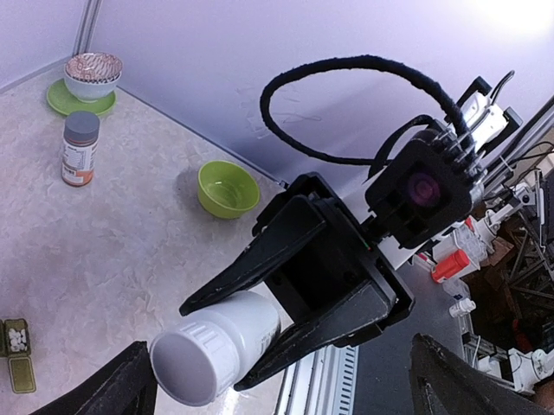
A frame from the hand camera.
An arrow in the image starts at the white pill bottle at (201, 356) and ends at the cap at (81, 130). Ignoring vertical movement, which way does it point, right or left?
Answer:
Left.
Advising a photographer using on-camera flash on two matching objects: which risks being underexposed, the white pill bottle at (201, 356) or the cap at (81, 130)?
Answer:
The cap.
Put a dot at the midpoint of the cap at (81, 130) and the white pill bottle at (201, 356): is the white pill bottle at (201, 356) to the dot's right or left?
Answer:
Right.
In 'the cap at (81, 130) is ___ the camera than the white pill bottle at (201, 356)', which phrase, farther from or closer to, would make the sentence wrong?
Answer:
Closer to.
